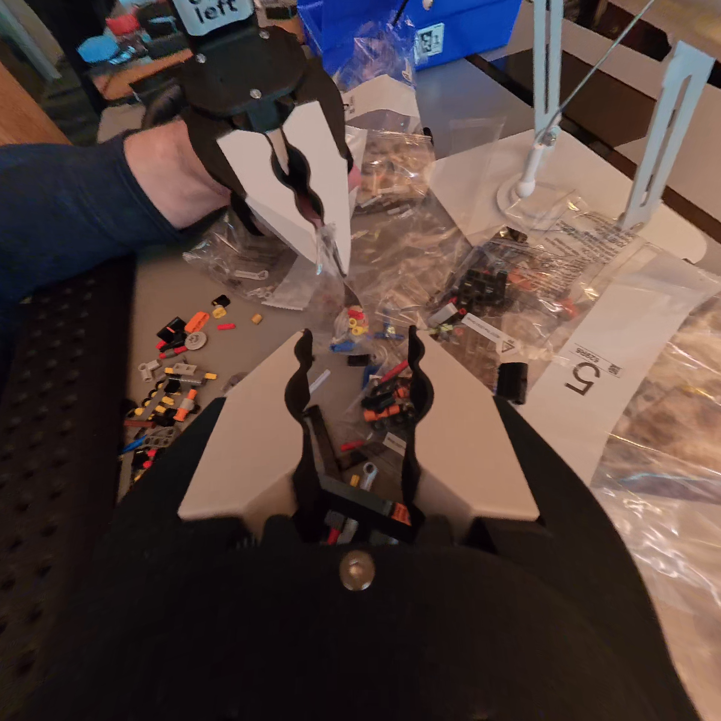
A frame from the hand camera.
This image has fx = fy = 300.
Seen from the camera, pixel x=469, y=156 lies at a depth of 34cm.
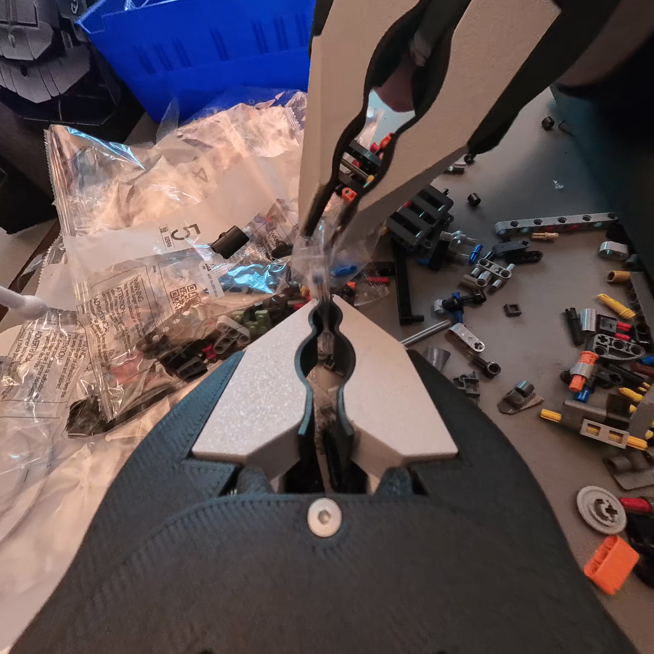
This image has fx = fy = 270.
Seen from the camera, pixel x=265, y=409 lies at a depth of 7cm.
